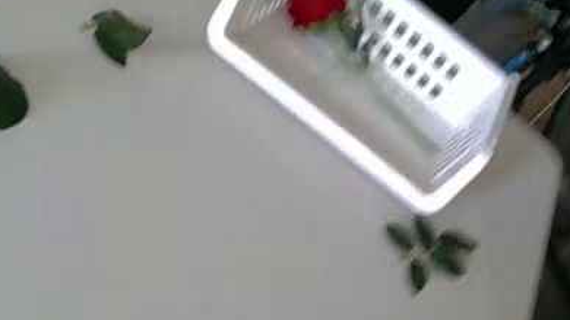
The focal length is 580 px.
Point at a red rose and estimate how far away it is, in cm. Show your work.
Pixel: (307, 2)
Opposite edges: (288, 2), (345, 2)
Span in pixels = 345 - 288 = 57 px
Actual span: about 8.3 cm
Depth = focal length * actual span / span in pixels = 580 * 8.3 / 57 = 84.5 cm
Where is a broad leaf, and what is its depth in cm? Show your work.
Pixel: (114, 34)
Opposite edges: (103, 52), (127, 17)
Span in pixels = sqrt((127 - 103)^2 + (52 - 17)^2) = 42 px
Actual span: about 4.9 cm
Depth = focal length * actual span / span in pixels = 580 * 4.9 / 42 = 67.7 cm
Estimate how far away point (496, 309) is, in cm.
71.5
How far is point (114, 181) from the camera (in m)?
0.55
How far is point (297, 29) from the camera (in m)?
0.84
